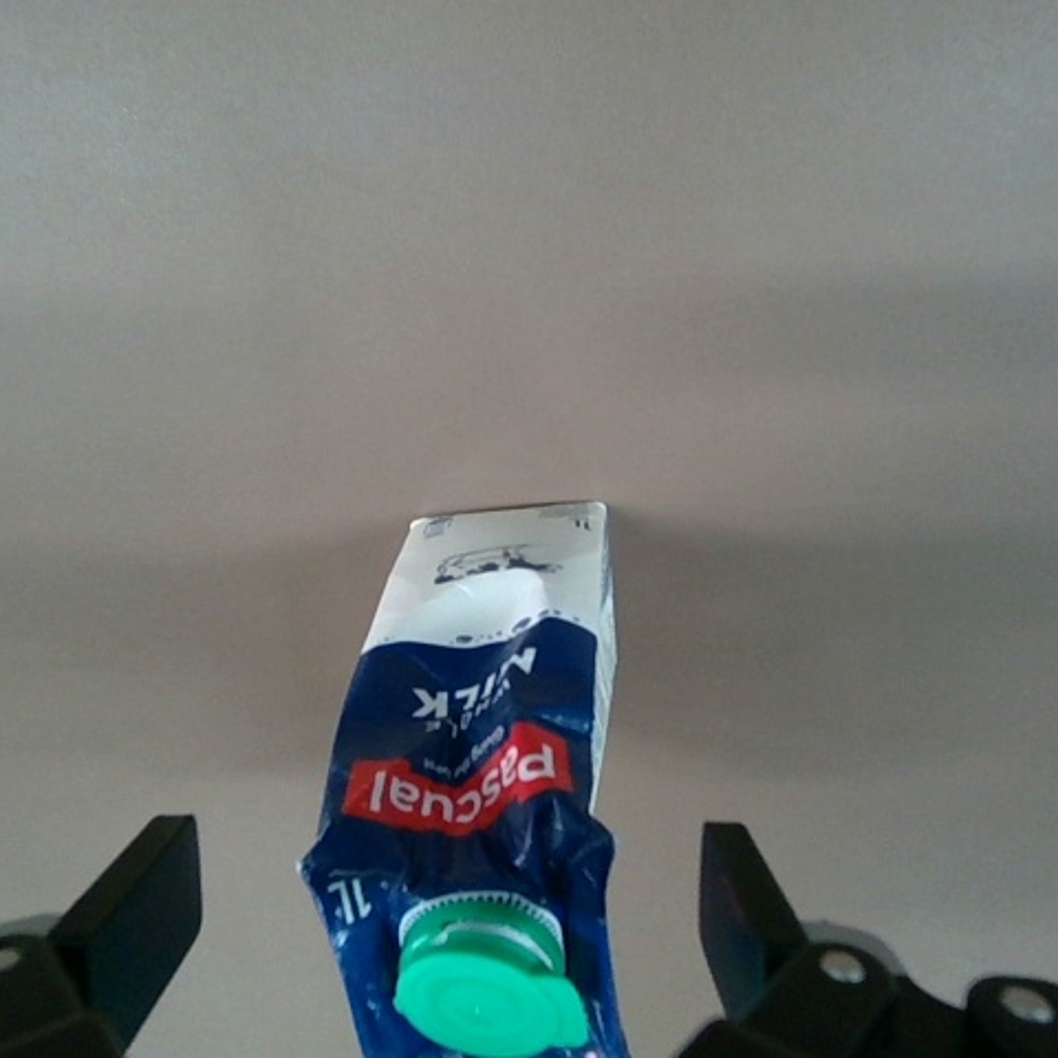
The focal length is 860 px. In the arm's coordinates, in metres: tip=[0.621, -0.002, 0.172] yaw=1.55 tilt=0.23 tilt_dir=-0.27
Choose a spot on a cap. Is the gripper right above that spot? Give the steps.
Cap: at (490, 984)
Going straight down, the gripper lands at: (458, 842)
Gap right in the image: about 0.007 m
Gap up in the image: about -0.012 m
Image right, in the arm's axes = (cos(yaw), sin(yaw)) = (cos(1.55), sin(1.55)) = (0.021, 1.000)
Image up, in the arm's axes = (-sin(yaw), cos(yaw)) = (-1.000, 0.021)
Move = gap right * image right + gap up * image up = 0.007 * (0.021, 1.000) + (-0.012) * (-1.000, 0.021) = (0.012, 0.007) m
Goal = tip + move = (0.621, -0.002) + (0.012, 0.007) = (0.633, 0.005) m
Distance to move = sqrt(0.012^2 + 0.007^2) = 0.014 m
Lined up (within 0.02 m)? 0.014 < 0.02, so yes
